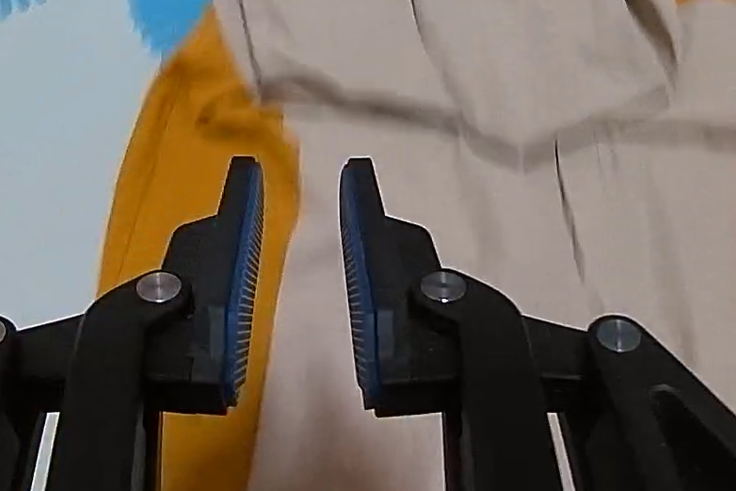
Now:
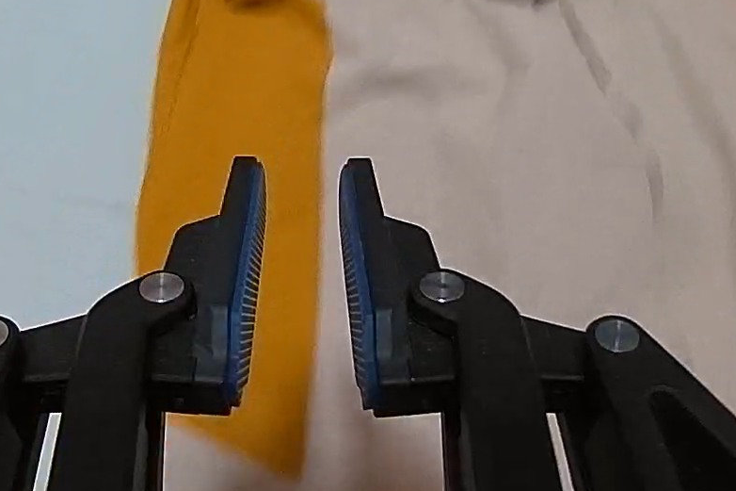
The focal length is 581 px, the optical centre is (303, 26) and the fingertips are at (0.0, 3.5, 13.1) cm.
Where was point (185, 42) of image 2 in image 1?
[148, 169]
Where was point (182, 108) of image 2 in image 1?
[136, 248]
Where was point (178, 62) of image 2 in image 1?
[138, 191]
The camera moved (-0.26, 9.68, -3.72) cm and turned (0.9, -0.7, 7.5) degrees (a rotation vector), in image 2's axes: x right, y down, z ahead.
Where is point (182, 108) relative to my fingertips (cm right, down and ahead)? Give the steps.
Same point in image 1: (136, 248)
Lens distortion: too large to triangulate
Estimated depth: about 35.0 cm
Right of the camera: about -7.5 cm
Down from the camera: about 5.0 cm
Offset = (right, down, depth) - fingertips = (-7.5, 5.0, 35.0) - (0.0, 3.5, 13.1) = (-7.5, 1.5, 21.9) cm
Between the fingers? no
